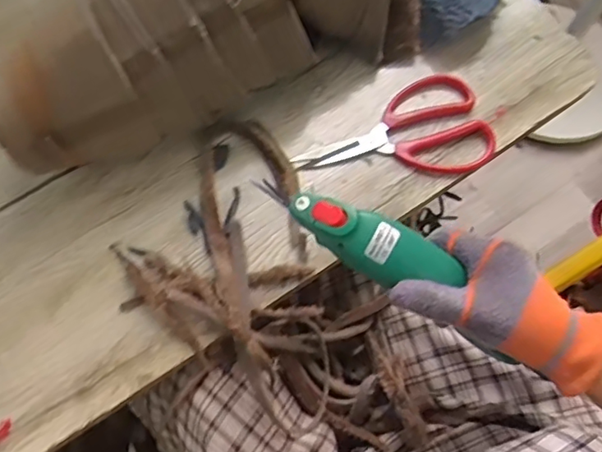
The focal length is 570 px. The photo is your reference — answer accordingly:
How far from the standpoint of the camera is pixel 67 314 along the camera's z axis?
49.2 cm

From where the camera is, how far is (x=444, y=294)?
14.59 inches

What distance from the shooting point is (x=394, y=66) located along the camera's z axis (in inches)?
23.76

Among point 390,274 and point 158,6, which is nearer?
point 390,274

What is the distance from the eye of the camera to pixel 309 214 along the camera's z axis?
38.6 cm

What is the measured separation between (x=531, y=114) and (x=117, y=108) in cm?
40.0

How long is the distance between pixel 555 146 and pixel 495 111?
641 millimetres

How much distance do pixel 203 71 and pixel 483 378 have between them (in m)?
0.364

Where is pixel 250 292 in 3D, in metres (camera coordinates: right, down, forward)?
(-0.044, 0.057, 0.492)

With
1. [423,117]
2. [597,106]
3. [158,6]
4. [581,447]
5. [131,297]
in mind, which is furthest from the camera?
[597,106]

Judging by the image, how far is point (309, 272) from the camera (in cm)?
50.1

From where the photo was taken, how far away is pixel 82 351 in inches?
18.82

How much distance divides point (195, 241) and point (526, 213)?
890 mm

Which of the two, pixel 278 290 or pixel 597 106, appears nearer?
pixel 278 290

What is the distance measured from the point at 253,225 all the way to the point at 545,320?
0.264m

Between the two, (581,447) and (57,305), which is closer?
(581,447)

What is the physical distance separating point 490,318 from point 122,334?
299 mm

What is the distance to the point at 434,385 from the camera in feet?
1.719

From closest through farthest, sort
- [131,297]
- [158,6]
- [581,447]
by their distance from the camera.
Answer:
[581,447]
[158,6]
[131,297]

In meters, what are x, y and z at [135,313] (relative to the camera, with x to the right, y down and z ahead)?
(-0.143, 0.075, 0.487)

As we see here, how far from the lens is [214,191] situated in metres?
0.531

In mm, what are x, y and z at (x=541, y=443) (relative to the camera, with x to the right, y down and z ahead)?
(144, 130, 342)

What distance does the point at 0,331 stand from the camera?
48.8 centimetres
